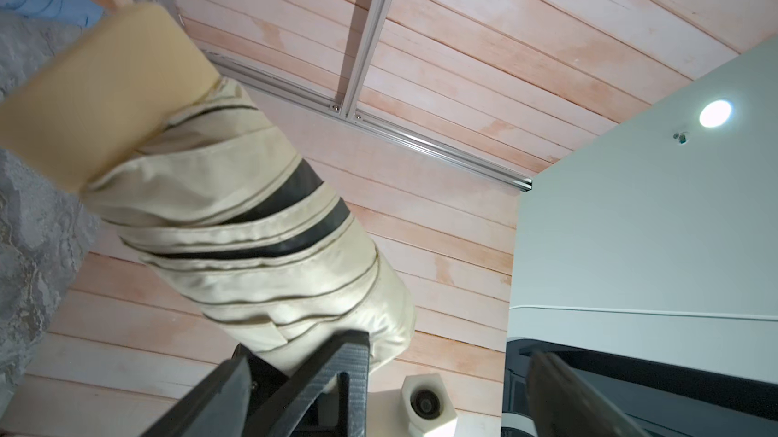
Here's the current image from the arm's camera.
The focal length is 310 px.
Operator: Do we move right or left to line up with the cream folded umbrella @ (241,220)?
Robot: Measured against the claw, the cream folded umbrella @ (241,220) lies left.
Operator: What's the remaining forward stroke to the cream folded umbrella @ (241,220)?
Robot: Along the tool axis, the cream folded umbrella @ (241,220) sits beyond the tool tip by 2.3 cm.
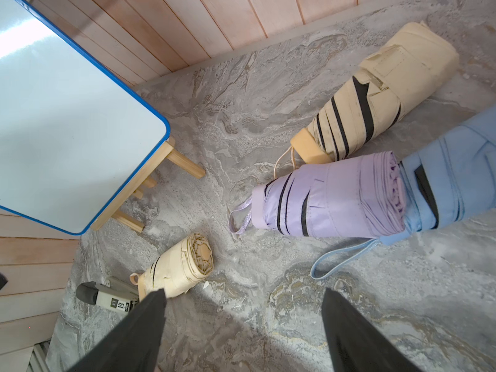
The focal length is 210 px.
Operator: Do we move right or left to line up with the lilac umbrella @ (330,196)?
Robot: Measured against the claw, the lilac umbrella @ (330,196) lies right.
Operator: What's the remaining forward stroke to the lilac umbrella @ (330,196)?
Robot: Along the tool axis, the lilac umbrella @ (330,196) sits beyond the tool tip by 9.6 cm.
